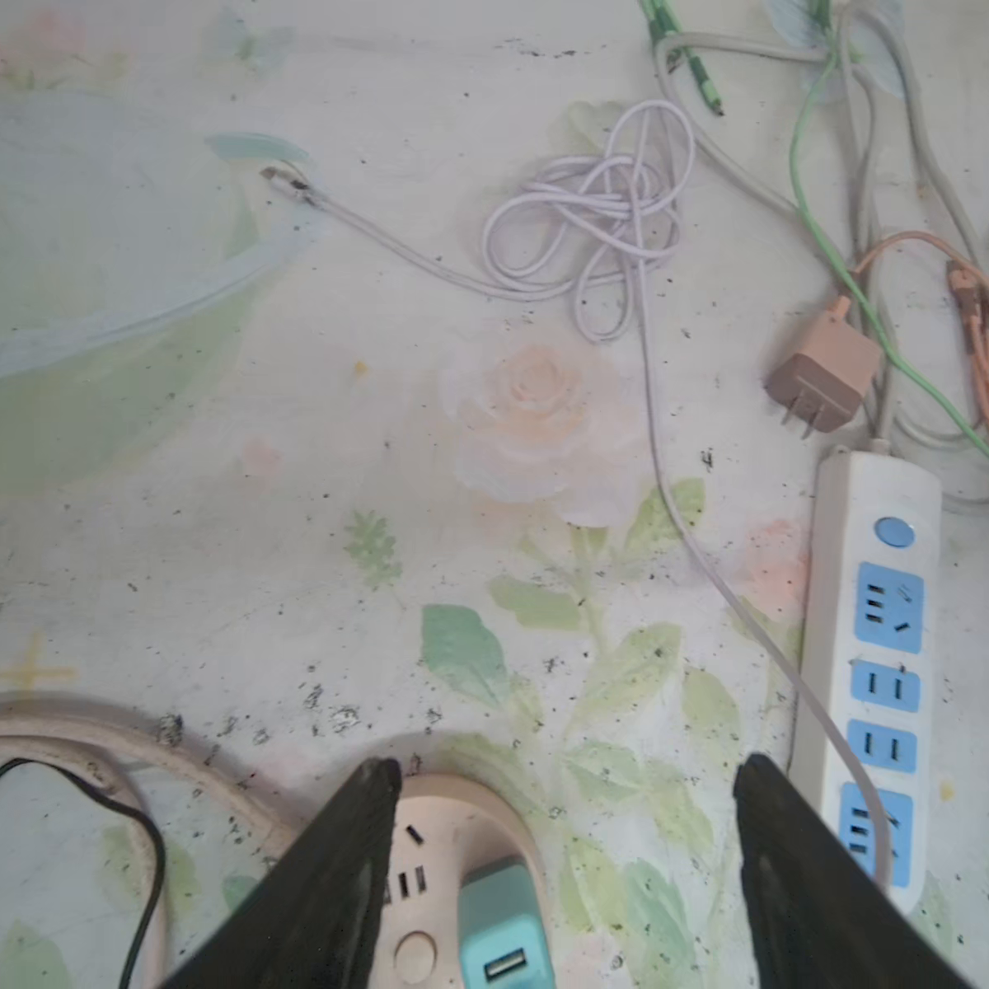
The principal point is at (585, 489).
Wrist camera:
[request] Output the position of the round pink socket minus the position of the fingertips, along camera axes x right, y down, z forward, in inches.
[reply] (-1.8, 2.9, 4.6)
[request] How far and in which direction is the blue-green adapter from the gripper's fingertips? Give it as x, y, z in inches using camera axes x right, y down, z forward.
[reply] (-0.7, 3.0, 2.9)
